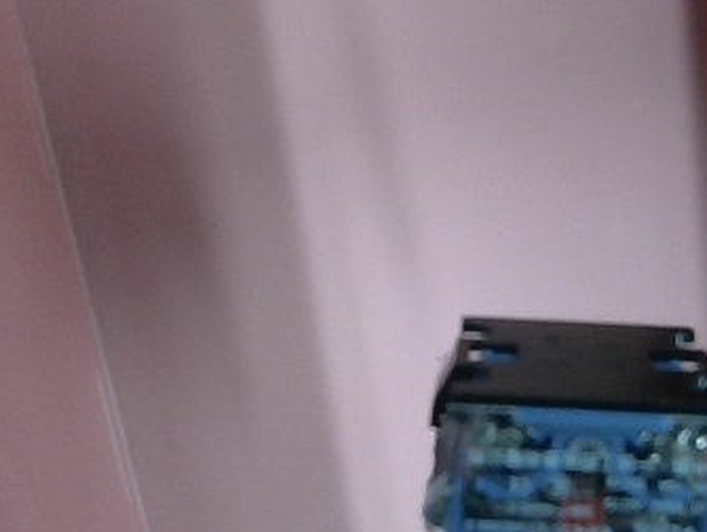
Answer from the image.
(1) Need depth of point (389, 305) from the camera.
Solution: 24.2 cm
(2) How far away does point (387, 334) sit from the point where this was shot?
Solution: 24.3 cm
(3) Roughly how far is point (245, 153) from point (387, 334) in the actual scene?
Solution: 5.5 cm
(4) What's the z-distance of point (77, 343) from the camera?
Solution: 24.3 cm
